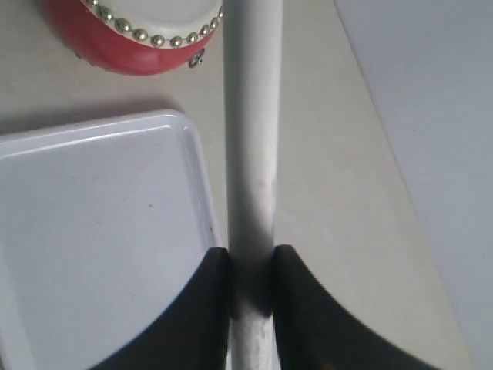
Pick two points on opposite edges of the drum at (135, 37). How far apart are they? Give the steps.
Physical size ≈ 10.9 cm
Endpoints: (61, 37), (209, 37)
Apparent size = 209 − 61 = 148 px
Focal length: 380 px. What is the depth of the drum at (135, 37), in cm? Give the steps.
Depth = focal length × physical size / apparent size = 380 × 10.9 / 148 = 28.0 cm
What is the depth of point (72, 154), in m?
0.323
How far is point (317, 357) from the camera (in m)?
0.063
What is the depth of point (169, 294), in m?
0.369
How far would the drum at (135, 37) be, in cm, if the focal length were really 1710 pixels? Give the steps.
Depth = focal length × physical size / apparent size = 1710 × 10.9 / 148 = 125.9 cm
